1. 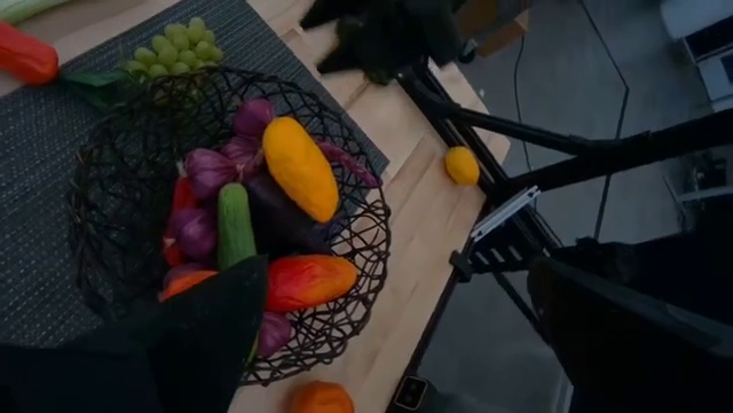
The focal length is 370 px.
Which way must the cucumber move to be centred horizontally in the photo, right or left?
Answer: right
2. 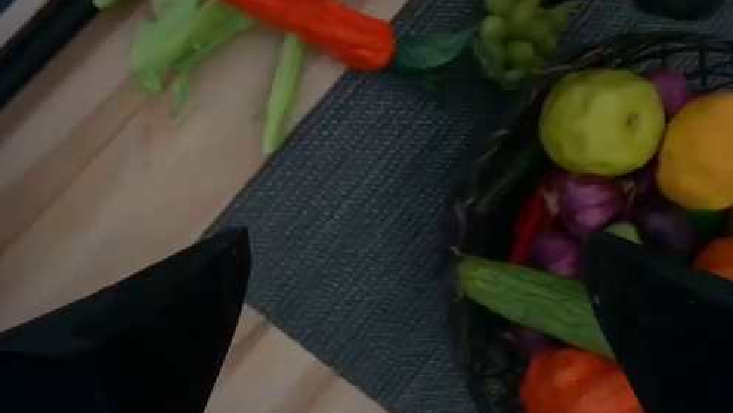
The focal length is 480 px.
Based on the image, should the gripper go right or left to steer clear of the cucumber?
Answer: left
